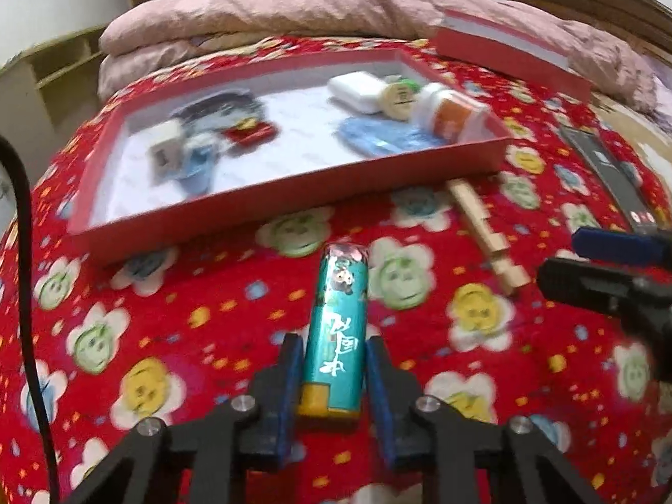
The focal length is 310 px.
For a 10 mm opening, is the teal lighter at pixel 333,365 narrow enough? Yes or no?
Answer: no
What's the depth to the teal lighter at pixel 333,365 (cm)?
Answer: 11 cm
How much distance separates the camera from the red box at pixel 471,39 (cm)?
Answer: 34 cm
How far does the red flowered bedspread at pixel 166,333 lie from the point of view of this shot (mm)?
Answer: 129 mm
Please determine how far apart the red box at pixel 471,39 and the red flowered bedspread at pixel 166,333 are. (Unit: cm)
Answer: 52 cm
